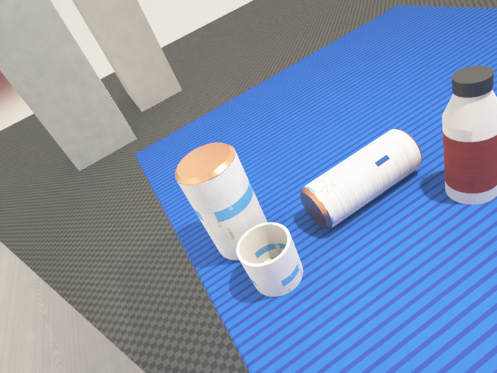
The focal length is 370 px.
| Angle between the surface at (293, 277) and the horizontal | 89° |
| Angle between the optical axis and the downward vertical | 55° |
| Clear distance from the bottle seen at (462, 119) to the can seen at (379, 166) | 3 centimetres |
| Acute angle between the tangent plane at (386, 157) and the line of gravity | 52° |
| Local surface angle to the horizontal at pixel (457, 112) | 67° |
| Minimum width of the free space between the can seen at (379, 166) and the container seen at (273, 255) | 4 centimetres |
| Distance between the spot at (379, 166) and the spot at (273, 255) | 15 centimetres |
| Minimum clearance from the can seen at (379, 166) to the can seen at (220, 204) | 4 centimetres |
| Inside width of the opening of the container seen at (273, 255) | 5 centimetres |
